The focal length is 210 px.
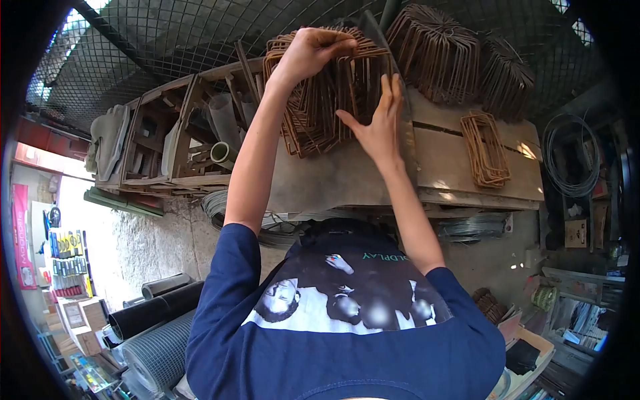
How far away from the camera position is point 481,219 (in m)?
0.703

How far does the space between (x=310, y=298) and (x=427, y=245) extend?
0.246m

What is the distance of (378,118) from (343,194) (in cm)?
18.7

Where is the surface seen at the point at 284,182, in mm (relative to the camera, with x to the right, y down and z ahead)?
(-81, -41, 470)

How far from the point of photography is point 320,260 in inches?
13.33

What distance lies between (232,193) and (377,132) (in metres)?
0.258

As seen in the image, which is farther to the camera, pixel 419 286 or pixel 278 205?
pixel 278 205

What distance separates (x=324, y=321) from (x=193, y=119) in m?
0.970

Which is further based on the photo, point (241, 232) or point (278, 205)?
point (278, 205)

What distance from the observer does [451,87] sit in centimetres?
41.1

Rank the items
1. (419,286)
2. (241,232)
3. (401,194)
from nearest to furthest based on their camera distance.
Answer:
(419,286)
(241,232)
(401,194)

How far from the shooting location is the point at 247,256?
260 millimetres

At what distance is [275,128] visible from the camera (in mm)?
283

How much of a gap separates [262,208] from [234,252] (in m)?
0.091

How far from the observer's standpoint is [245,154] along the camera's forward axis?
28.3 cm

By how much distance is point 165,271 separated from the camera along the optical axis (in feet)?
5.113

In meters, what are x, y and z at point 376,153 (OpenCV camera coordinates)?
(0.099, -0.082, 0.344)

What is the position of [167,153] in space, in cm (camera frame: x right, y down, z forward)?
(-103.0, -31.5, 107.7)

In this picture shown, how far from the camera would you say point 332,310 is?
212 mm

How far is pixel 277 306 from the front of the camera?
0.722 ft

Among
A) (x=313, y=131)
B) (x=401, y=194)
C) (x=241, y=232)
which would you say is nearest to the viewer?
(x=241, y=232)

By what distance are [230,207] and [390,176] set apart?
0.273 m
